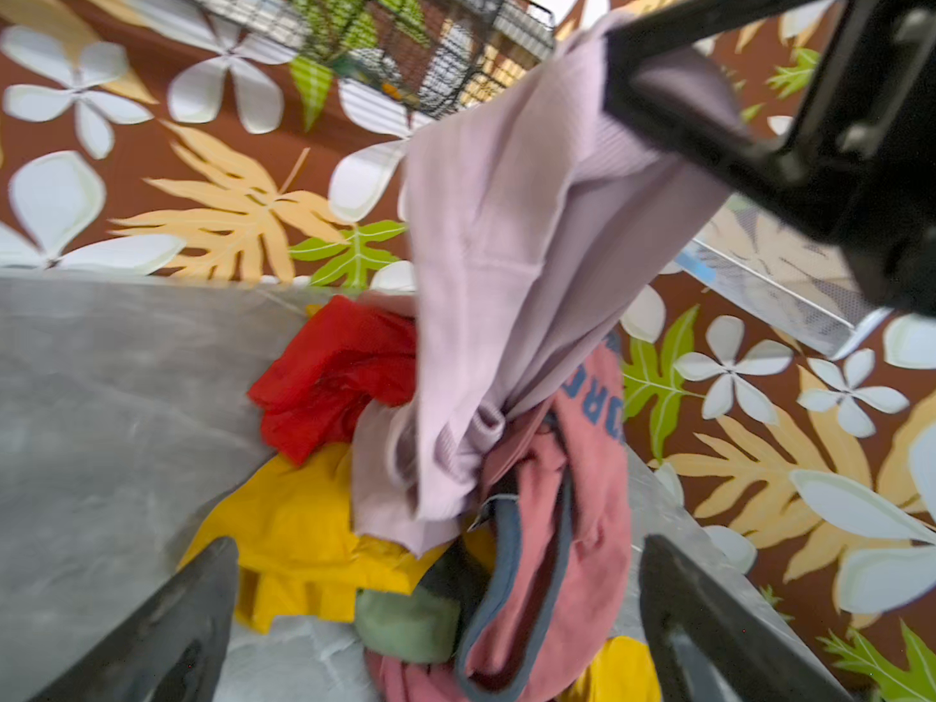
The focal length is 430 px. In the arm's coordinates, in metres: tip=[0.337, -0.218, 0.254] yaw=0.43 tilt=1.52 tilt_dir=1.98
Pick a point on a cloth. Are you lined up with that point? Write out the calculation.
Cloth: at (344, 365)
Going straight down, the gripper lands: below the image
Gap right in the image ≈ -0.010 m
Gap up in the image ≈ 0.253 m
Image right, in the arm's axes = (cos(yaw), sin(yaw)) = (cos(0.43), sin(0.43)) = (0.909, 0.417)
Image up, in the arm's axes = (-sin(yaw), cos(yaw)) = (-0.417, 0.909)
Move = gap right × image right + gap up × image up = -0.010 × (0.909, 0.417) + 0.253 × (-0.417, 0.909) = (-0.115, 0.226) m
Goal = tip + move = (0.337, -0.218) + (-0.115, 0.226) = (0.222, 0.008) m
Distance to move = √((-0.115)² + 0.226²) = 0.254 m
Lined up (within 0.02 m)? 0.254 ≥ 0.02, so no
